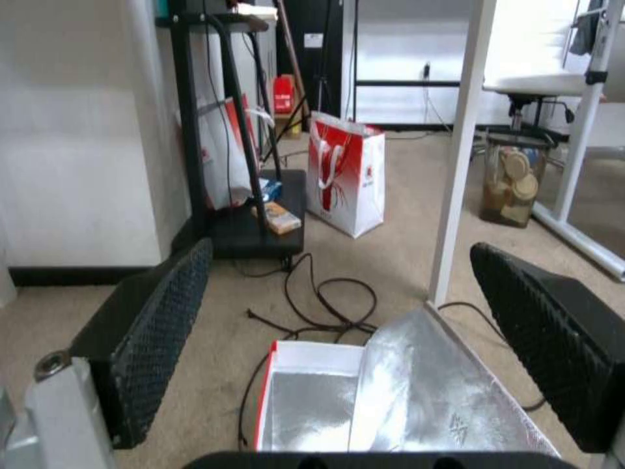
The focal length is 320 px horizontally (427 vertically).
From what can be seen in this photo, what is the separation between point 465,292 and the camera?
0.947m

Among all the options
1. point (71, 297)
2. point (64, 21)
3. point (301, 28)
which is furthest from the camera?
point (301, 28)

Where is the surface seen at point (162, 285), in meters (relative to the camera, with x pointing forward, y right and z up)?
(0.087, -0.042, -0.010)

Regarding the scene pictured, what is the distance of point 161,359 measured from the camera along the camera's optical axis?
0.276ft

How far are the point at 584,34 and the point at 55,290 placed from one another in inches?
105.55

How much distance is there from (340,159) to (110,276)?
81.7 cm

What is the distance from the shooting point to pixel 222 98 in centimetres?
127.5

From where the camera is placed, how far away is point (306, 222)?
1.328 metres

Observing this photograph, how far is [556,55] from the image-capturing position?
1.845 metres

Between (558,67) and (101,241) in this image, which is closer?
(101,241)

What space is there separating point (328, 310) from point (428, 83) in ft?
7.399

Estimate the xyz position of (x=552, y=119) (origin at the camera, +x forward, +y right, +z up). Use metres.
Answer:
(2.616, 1.985, 0.728)

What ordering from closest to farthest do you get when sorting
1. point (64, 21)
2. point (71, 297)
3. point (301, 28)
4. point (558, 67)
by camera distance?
point (64, 21) < point (71, 297) < point (558, 67) < point (301, 28)

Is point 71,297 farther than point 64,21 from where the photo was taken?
Yes

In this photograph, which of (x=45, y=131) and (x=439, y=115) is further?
(x=439, y=115)

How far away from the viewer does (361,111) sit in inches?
112.46

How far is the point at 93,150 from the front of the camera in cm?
83.6

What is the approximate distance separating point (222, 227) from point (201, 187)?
13.3cm

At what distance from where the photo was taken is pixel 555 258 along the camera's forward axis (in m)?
1.135

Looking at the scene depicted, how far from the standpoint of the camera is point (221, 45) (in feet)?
2.888

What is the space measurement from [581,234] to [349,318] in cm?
98.2

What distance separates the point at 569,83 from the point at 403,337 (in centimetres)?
172.1

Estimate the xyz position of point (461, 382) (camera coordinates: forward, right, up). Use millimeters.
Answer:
(311, 145, -109)
